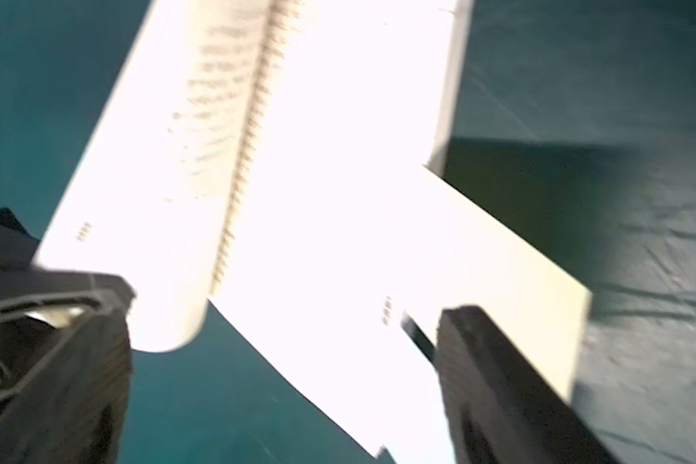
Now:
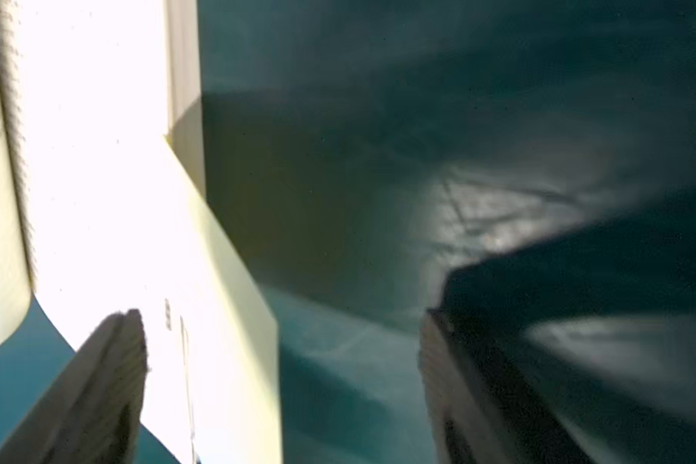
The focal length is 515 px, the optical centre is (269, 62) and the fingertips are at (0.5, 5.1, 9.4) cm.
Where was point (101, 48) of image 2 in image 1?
[364, 92]
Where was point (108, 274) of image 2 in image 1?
[318, 277]
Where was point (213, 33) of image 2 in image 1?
[464, 94]
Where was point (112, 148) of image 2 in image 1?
[364, 172]
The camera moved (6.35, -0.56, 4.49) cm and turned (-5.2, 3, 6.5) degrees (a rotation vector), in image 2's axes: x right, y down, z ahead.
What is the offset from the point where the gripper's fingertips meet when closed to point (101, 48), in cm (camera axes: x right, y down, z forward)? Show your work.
In image 1: (364, 92)
Lens distortion: small
Without the rotation = (364, 92) rotated by (5.2, -3, -6.5) degrees = (336, 36)
Shift in x = 336 - 101 = 235 px
Pixels from centre = 336 - 269 = 67 px
Depth = (focal length × move right - pixels from centre × move ahead) / shift = (515 × 6.35 - 67 × 4.49) / 235 = (3270.25 - 300.83) / 235 = 2969.42 / 235 = 12.6 cm
Right of the camera = (x - centre x) × depth / focal length = (101 - 269) × 12.6 / 515 = -4.1 cm
Down from the camera = (y - centre y) × depth / focal length = (48 - 62) × 12.6 / 515 = -0.3 cm
From the fingertips = (right, down, depth) - fingertips = (-4.1, -0.3, 12.6) - (0.5, 5.1, 9.4) = (-4.6, -5.4, 3.2) cm
Between the fingers? no
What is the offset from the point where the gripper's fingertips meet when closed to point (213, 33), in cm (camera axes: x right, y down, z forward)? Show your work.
In image 1: (464, 94)
Lens distortion: small
Without the rotation = (464, 94) rotated by (5.2, -3, -6.5) degrees = (434, 27)
Shift in x = 434 - 213 = 221 px
Pixels from centre = 434 - 269 = 165 px
Depth = (focal length × move right - pixels from centre × move ahead) / shift = (515 × 6.35 - 165 × 4.49) / 221 = (3270.25 - 740.85) / 221 = 2529.4 / 221 = 11.4 cm
Right of the camera = (x - centre x) × depth / focal length = (213 - 269) × 11.4 / 515 = -1.2 cm
Down from the camera = (y - centre y) × depth / focal length = (33 - 62) × 11.4 / 515 = -0.6 cm
From the fingertips = (right, down, depth) - fingertips = (-1.2, -0.6, 11.4) - (0.5, 5.1, 9.4) = (-1.7, -5.7, 2.0) cm
Between the fingers? no
